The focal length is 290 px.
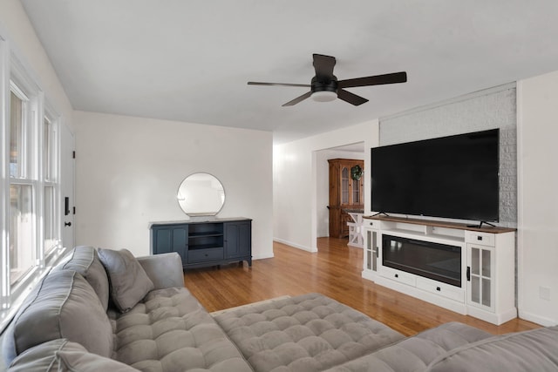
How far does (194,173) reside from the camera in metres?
5.11

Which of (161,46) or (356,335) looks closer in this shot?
(356,335)

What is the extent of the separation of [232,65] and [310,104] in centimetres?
149

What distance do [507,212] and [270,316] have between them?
285 cm

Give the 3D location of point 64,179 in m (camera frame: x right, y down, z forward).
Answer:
(-2.57, -0.08, 3.49)

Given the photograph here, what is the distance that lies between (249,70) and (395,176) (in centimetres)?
248

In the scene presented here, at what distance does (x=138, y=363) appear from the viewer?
1407 millimetres

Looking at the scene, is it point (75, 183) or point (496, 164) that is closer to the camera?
point (496, 164)

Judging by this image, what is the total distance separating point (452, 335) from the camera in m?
1.64

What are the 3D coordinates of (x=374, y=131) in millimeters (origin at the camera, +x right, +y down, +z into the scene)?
(1517, -859, 4633)

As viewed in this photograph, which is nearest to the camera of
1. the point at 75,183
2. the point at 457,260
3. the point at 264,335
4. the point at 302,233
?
the point at 264,335

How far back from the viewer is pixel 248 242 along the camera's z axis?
5102mm

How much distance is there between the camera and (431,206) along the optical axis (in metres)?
3.63

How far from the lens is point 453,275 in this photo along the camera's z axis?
3289mm

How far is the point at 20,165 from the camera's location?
82.2 inches

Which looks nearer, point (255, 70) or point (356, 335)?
point (356, 335)

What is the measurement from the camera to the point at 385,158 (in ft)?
13.8

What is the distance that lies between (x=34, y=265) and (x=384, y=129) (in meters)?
4.37

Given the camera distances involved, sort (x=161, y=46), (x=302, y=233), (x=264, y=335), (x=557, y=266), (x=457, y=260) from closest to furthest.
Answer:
(x=264, y=335), (x=161, y=46), (x=557, y=266), (x=457, y=260), (x=302, y=233)

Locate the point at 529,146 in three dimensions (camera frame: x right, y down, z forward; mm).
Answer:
(2544, -398, 2959)

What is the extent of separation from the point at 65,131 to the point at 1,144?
244cm

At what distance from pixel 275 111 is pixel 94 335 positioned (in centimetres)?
356

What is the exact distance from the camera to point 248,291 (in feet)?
12.6
